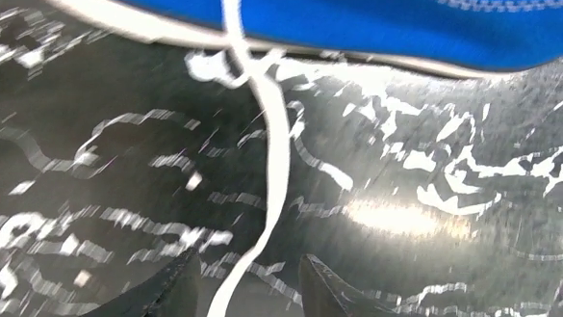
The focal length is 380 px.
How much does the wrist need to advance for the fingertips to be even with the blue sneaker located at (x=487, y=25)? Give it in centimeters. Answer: 3.6 cm.
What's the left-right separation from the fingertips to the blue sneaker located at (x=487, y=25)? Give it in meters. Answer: Right 0.072 m.
